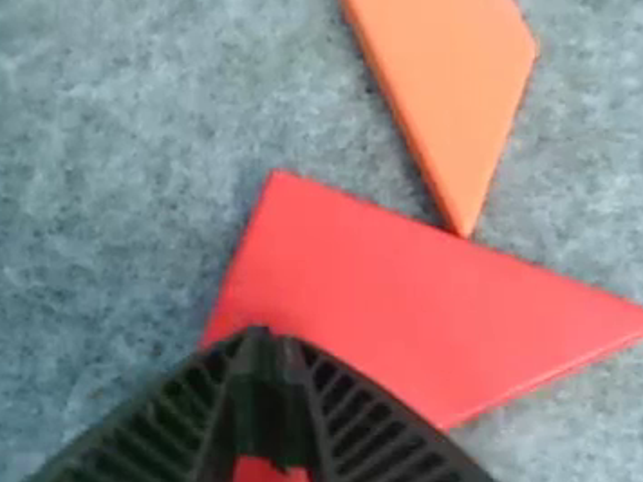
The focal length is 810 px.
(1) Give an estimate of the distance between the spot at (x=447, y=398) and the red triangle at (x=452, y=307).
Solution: approx. 14 mm
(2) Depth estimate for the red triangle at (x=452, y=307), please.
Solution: approx. 129 mm
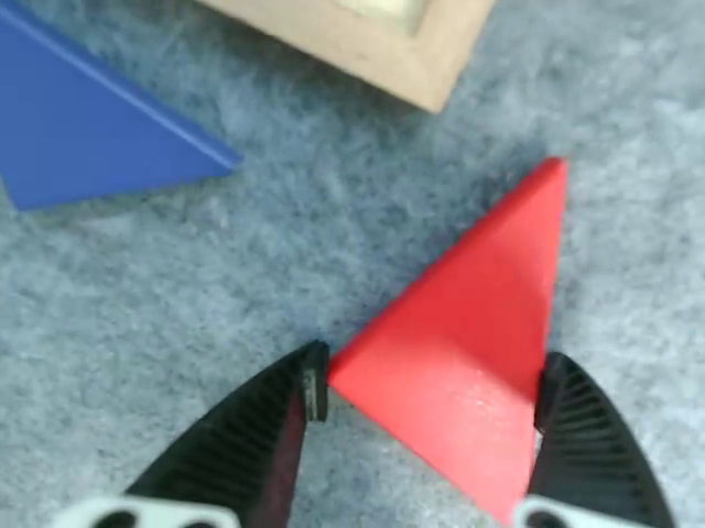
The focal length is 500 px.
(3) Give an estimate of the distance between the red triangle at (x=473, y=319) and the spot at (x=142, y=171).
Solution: approx. 72 mm
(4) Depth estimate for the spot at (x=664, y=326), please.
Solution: approx. 113 mm
